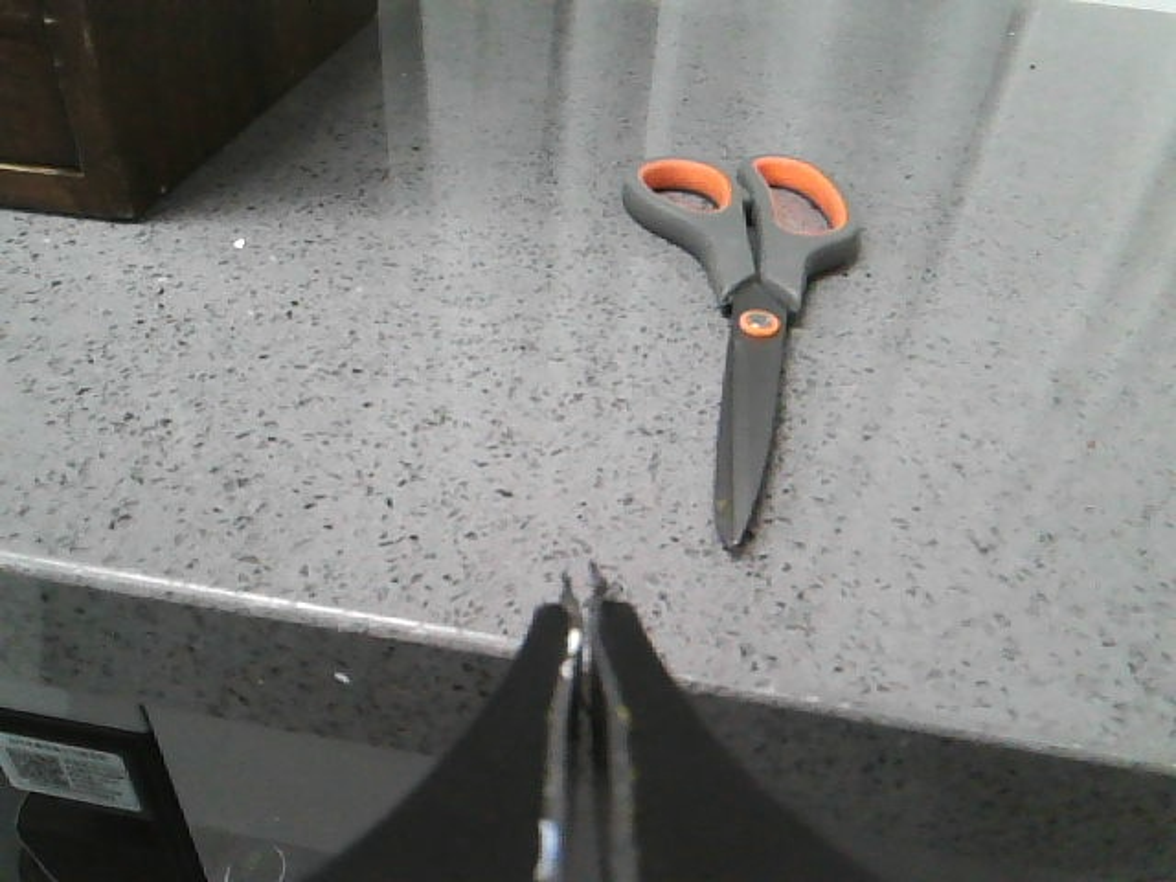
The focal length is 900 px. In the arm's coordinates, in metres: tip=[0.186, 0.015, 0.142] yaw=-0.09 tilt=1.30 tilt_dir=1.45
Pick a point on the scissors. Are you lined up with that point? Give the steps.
Scissors: at (748, 359)
Where the gripper would land if lowered vertically: (584, 830)
Offset right in the image ≈ 0.044 m
Offset up in the image ≈ 0.123 m
Image right, in the arm's axes = (cos(yaw), sin(yaw)) = (cos(-0.09), sin(-0.09)) = (0.996, -0.090)
Image up, in the arm's axes = (-sin(yaw), cos(yaw)) = (0.090, 0.996)
Move = offset right × image right + offset up × image up = 0.044 × (0.996, -0.090) + 0.123 × (0.090, 0.996) = (0.055, 0.119) m
New position = tip + move = (0.186, 0.015) + (0.055, 0.119) = (0.241, 0.134) m
Distance to move = √(0.055² + 0.119²) = 0.131 m
Lined up (within 0.02 m)? 0.131 ≥ 0.02, so no
